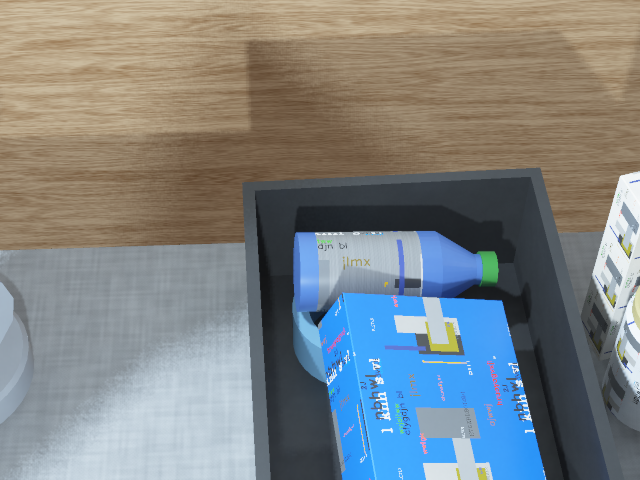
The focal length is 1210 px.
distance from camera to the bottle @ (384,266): 99 centimeters
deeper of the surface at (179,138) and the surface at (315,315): the surface at (179,138)
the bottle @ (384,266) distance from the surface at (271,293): 16 centimeters
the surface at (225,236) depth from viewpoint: 164 centimeters
